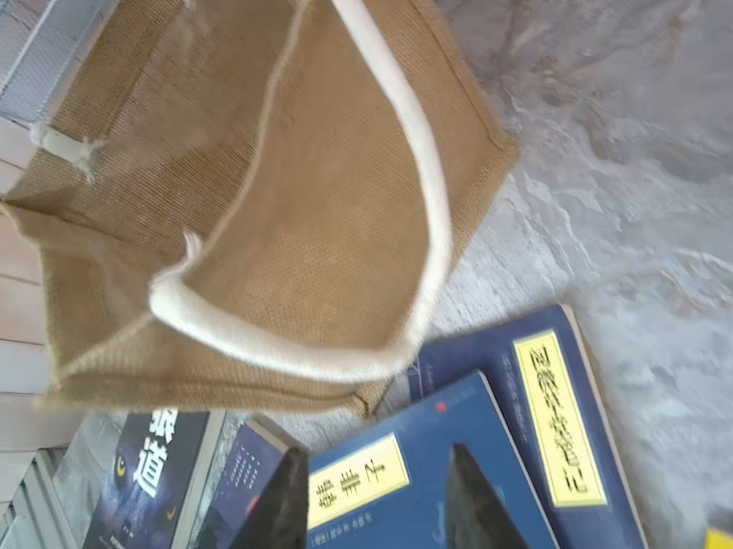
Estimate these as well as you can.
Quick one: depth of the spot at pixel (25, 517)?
About 0.582 metres
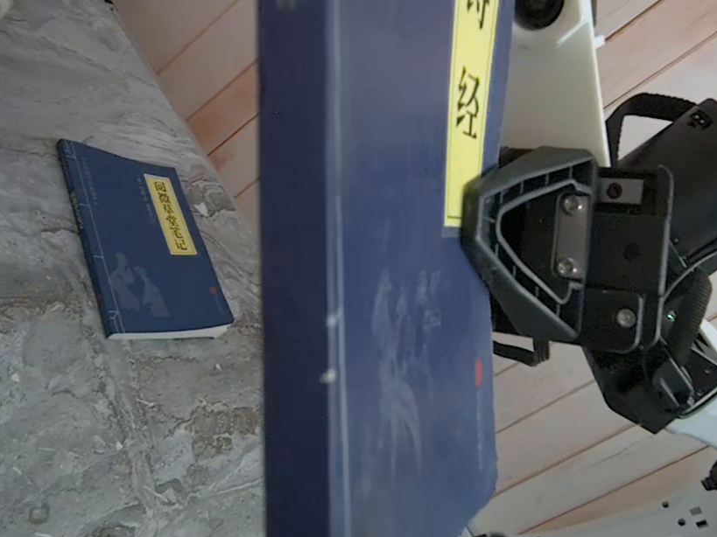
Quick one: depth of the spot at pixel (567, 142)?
About 0.220 metres
